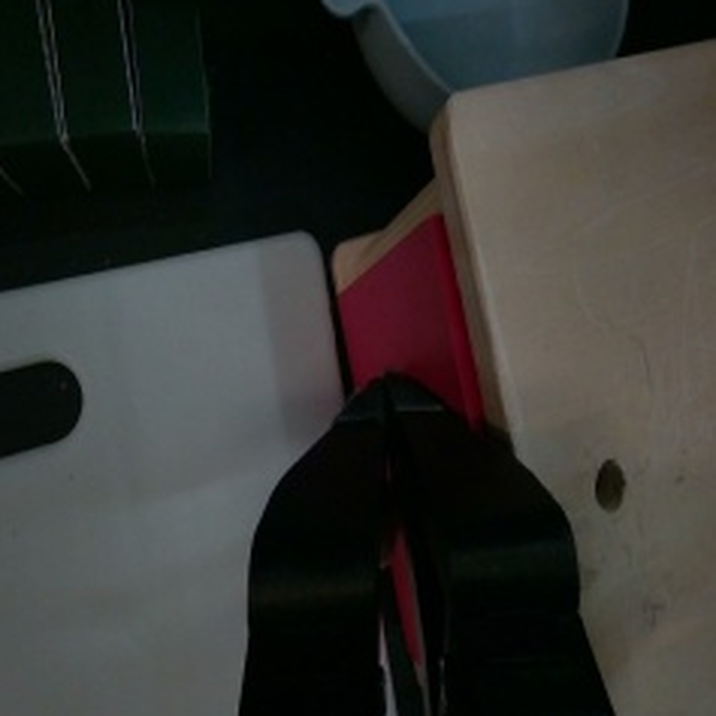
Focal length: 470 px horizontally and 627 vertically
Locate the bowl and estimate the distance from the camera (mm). (484, 25), 255 millimetres
